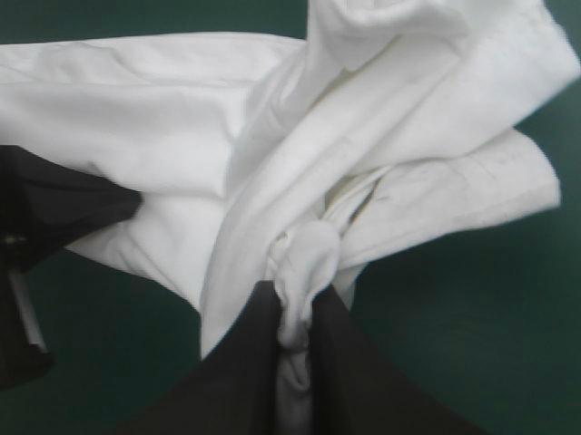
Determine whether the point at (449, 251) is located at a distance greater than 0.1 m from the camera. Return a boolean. true
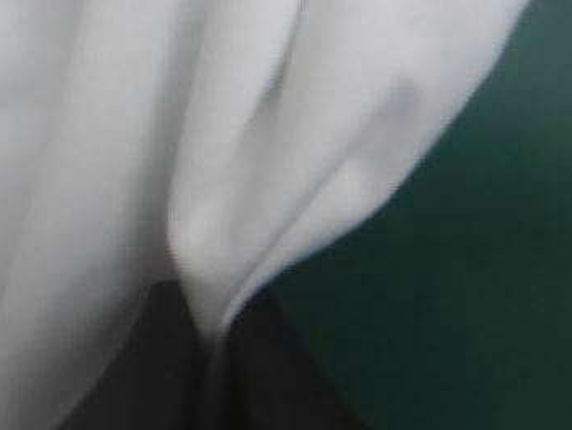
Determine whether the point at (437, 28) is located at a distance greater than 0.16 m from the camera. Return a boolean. false
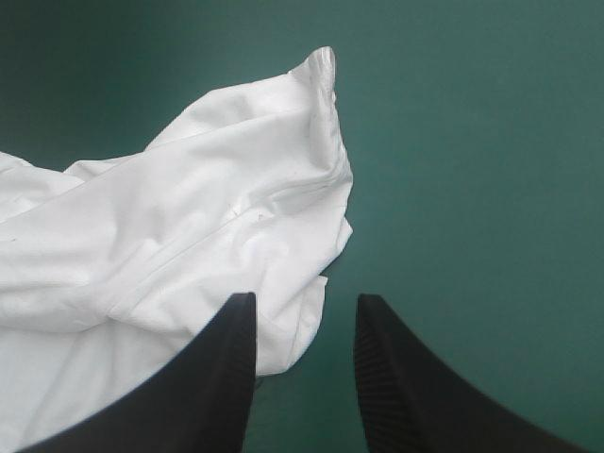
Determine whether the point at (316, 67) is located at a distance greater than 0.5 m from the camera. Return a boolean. false
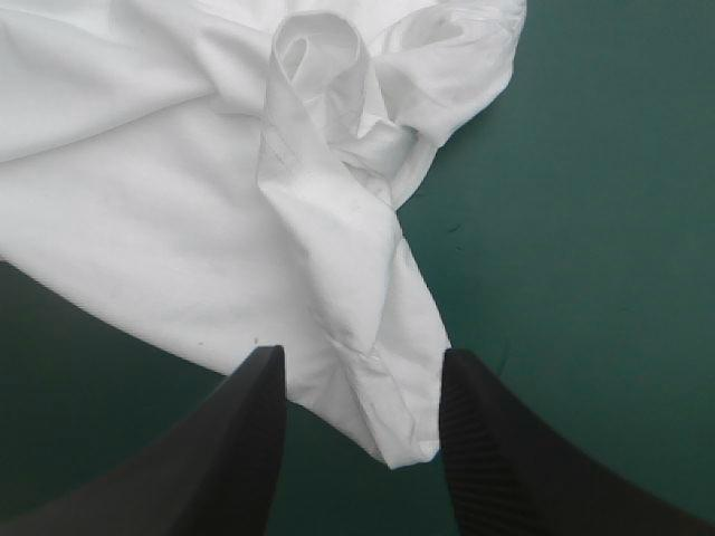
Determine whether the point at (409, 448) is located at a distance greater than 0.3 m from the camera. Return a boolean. false
